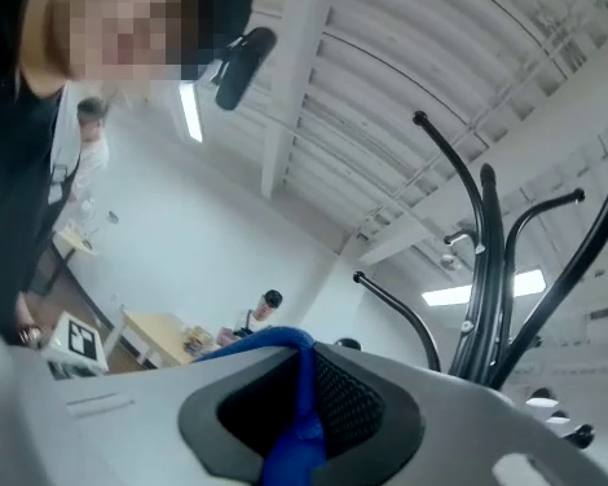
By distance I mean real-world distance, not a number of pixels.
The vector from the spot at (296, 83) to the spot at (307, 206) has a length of 1.663 meters.
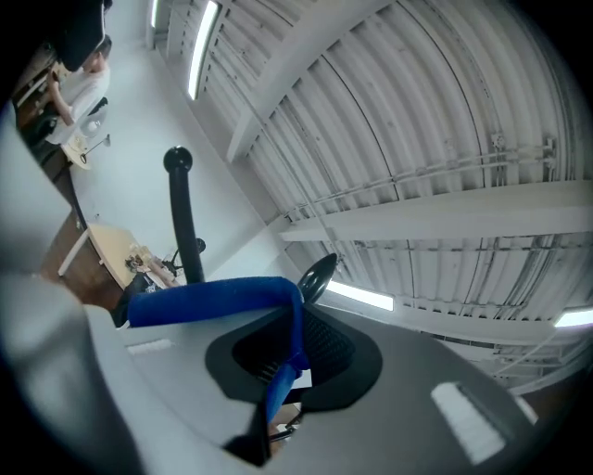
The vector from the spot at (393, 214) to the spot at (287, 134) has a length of 1.433 meters.
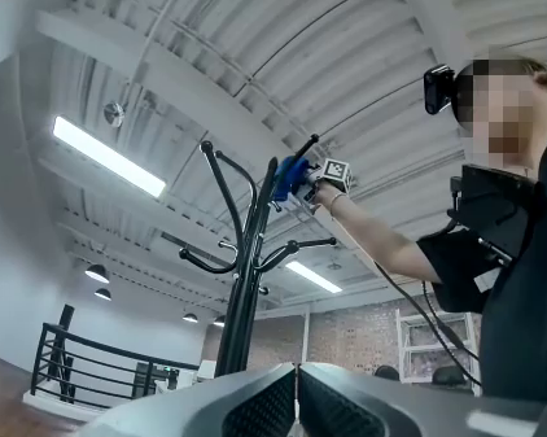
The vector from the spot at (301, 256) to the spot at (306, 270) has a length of 0.876 meters.
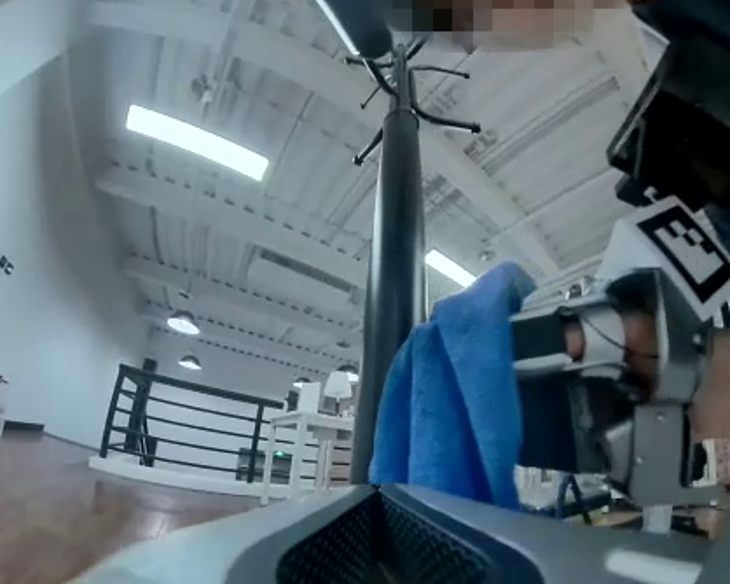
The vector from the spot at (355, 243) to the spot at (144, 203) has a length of 2.725 meters.
